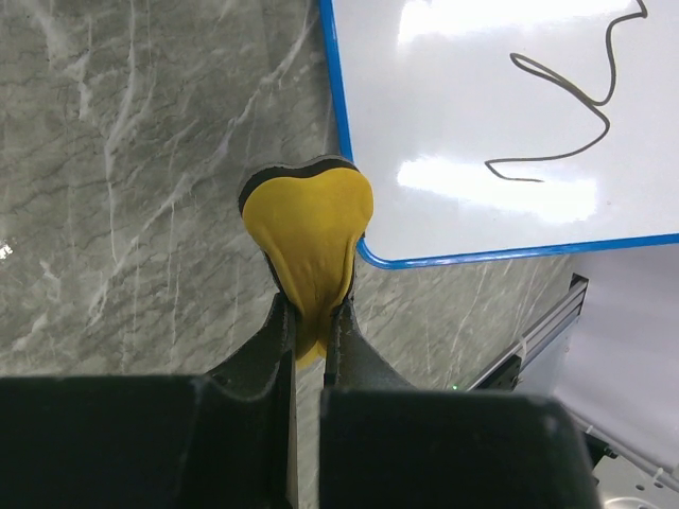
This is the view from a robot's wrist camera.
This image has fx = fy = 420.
The segment joining the point at [650, 195] and the black scribble seen at [607, 125] has a length of 0.045 metres.
The point at [416, 122] appears at a camera distance of 0.189 metres.
Straight-line distance, the yellow-orange eraser seen at [308, 228] to the whiteboard seen at [477, 117]: 0.115 metres.
